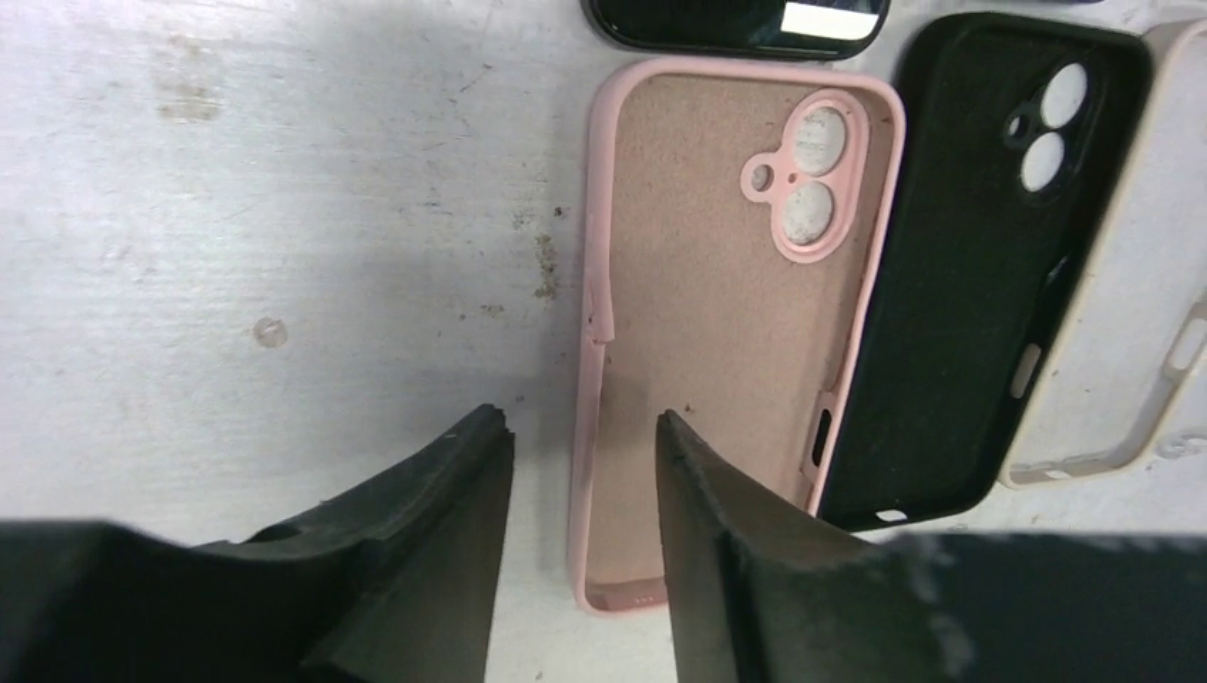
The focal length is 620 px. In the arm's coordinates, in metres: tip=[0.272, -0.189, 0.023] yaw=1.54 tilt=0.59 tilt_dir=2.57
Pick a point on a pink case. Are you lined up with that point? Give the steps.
Pink case: at (693, 117)
Where the gripper would land: (565, 397)
Gap right in the picture ≈ 0.030 m
Gap up in the picture ≈ 0.068 m
Picture right, in the arm's axes = (cos(yaw), sin(yaw)) = (cos(1.54), sin(1.54)) = (0.031, 1.000)
Picture up, in the arm's axes = (-sin(yaw), cos(yaw)) = (-1.000, 0.031)
Move = gap right · picture right + gap up · picture up = 0.030 · (0.031, 1.000) + 0.068 · (-1.000, 0.031) = (-0.067, 0.032) m
New position = tip + move = (0.272, -0.189) + (-0.067, 0.032) = (0.205, -0.157) m
Distance to move = √((-0.067)² + 0.032²) = 0.074 m
Lined up (within 0.02 m)? 0.074 ≥ 0.02, so no
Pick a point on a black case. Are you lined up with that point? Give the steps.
Black case: at (987, 241)
Where the gripper would land: (565, 397)
Gap right in the picture ≈ 0.125 m
Gap up in the picture ≈ 0.035 m
Picture right, in the arm's axes = (cos(yaw), sin(yaw)) = (cos(1.54), sin(1.54)) = (0.031, 1.000)
Picture up, in the arm's axes = (-sin(yaw), cos(yaw)) = (-1.000, 0.031)
Move = gap right · picture right + gap up · picture up = 0.125 · (0.031, 1.000) + 0.035 · (-1.000, 0.031) = (-0.031, 0.126) m
New position = tip + move = (0.272, -0.189) + (-0.031, 0.126) = (0.241, -0.063) m
Distance to move = √((-0.031)² + 0.126²) = 0.130 m
Lined up (within 0.02 m)? 0.130 ≥ 0.02, so no
